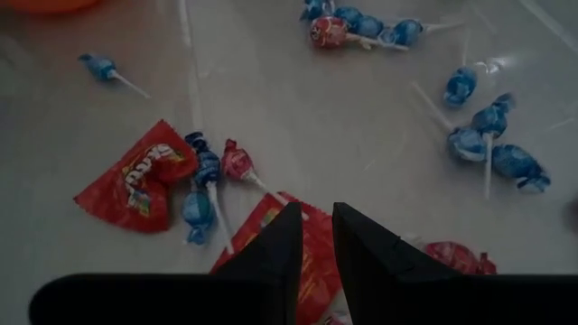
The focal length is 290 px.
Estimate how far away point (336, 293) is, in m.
0.165
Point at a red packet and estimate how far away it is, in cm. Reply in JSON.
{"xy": [123, 199], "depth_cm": 19.2}
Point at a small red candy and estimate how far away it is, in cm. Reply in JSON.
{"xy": [328, 32], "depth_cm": 25.3}
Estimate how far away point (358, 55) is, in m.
0.264
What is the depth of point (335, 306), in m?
0.166
